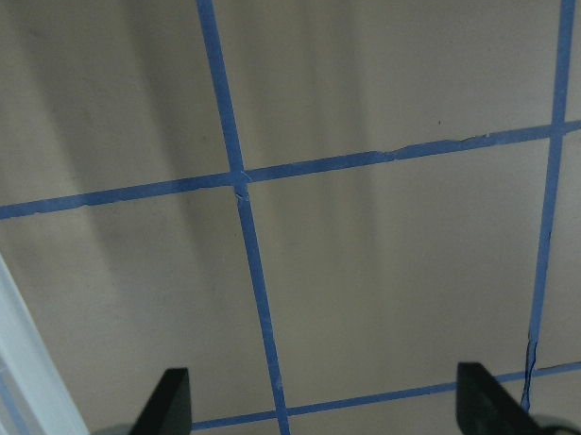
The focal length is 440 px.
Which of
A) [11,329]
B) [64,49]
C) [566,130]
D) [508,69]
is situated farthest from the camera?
[11,329]

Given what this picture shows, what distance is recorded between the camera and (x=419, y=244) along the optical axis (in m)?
0.358

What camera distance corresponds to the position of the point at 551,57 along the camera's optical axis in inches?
11.97

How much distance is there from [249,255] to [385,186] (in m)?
0.119

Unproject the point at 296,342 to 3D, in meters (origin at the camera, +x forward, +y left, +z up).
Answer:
(0.390, -0.005, -0.111)

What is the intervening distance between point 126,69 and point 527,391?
461 mm

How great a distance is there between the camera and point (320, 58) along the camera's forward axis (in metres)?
0.294

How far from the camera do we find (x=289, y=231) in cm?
34.5

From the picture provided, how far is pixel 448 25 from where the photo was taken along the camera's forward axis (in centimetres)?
29.1

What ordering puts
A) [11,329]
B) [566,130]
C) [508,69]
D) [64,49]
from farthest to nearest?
[11,329], [566,130], [508,69], [64,49]

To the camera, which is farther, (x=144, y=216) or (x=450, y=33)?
(x=144, y=216)

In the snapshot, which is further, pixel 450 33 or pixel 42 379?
pixel 42 379

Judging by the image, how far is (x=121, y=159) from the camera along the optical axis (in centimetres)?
31.2

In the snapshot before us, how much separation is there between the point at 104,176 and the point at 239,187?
0.319 ft

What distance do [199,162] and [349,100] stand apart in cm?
11.5

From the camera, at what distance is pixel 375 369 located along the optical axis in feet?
1.341

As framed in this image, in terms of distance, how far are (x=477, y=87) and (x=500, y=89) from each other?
17mm

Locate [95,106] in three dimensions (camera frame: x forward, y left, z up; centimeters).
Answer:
(29.6, 13.2, 7.5)

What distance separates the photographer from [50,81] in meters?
0.288

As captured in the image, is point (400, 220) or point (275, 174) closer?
point (275, 174)

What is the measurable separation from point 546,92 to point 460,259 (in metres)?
0.141

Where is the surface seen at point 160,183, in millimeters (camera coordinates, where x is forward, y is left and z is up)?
(321, 95, 25)

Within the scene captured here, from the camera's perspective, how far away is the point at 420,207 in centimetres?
34.4
